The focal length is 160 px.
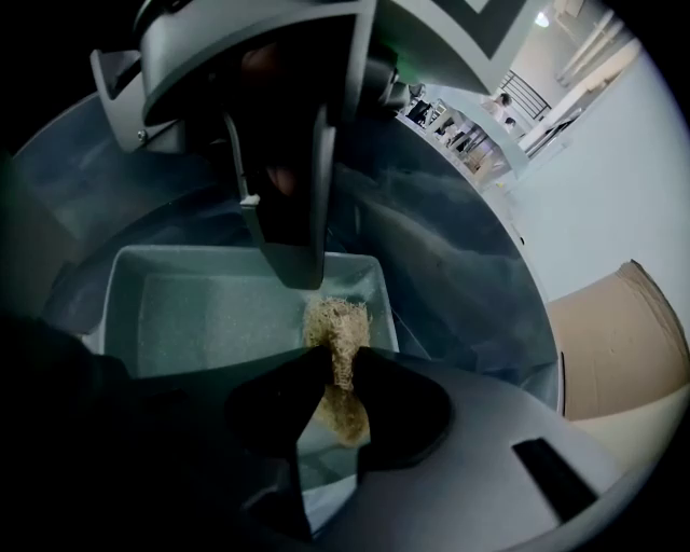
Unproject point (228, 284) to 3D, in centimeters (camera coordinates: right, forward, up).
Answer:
(-9.1, 11.1, -1.2)

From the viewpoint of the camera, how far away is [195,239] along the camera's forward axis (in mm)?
111

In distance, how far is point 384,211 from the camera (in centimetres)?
12.2

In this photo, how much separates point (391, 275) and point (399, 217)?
5.8 centimetres

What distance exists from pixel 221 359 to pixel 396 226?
0.538 feet

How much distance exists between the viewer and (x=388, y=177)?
0.104m

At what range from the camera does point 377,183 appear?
0.112m

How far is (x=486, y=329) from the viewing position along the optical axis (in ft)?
0.344

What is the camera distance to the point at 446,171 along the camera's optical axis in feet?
0.254

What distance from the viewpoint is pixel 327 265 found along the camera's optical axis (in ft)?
0.421

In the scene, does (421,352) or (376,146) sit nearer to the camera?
(376,146)

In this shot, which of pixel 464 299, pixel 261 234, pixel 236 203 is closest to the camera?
pixel 261 234

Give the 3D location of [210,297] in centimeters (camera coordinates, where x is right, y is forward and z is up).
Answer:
(-10.2, 10.2, -2.1)

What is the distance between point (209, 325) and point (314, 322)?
0.079 m

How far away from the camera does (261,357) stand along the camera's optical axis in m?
0.104

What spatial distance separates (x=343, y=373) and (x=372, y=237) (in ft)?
0.361

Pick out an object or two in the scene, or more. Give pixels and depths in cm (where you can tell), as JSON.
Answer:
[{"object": "rectangular grey-green pan", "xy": [193, 313]}, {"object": "steel sink", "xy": [453, 271], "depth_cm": 10.6}, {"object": "brown cardboard sheet", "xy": [620, 345]}]
